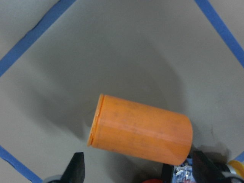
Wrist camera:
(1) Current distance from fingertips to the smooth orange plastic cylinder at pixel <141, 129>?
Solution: 3.6 cm
